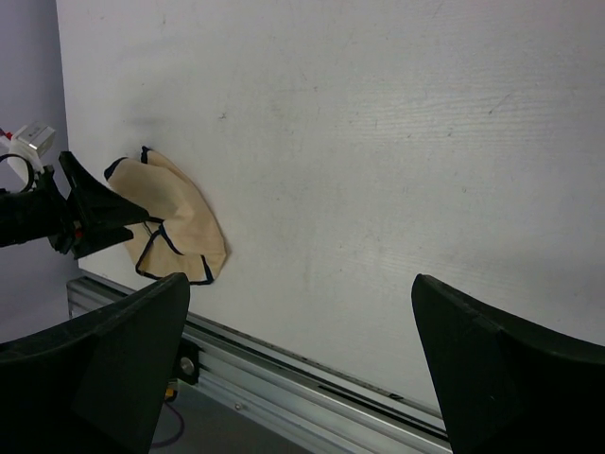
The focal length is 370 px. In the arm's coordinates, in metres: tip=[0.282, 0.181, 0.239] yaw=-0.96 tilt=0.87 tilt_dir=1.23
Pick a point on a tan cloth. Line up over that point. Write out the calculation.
Tan cloth: at (181, 238)
Spot straight below the gripper: (443, 204)
Error right in the picture: about -0.309 m
Error up in the picture: about -0.065 m
Picture right, in the arm's axes = (cos(yaw), sin(yaw)) = (cos(-0.96), sin(-0.96)) = (0.574, -0.819)
Picture up, in the arm's axes = (-sin(yaw), cos(yaw)) = (0.819, 0.574)
Move = error right * picture right + error up * picture up = -0.309 * (0.574, -0.819) + (-0.065) * (0.819, 0.574) = (-0.231, 0.216) m
Target = tip + move = (0.282, 0.181) + (-0.231, 0.216) = (0.051, 0.397) m
Distance to move = sqrt((-0.231)^2 + 0.216^2) = 0.316 m
Lined up to begin with (within 0.02 m)? 0.316 >= 0.02, so no
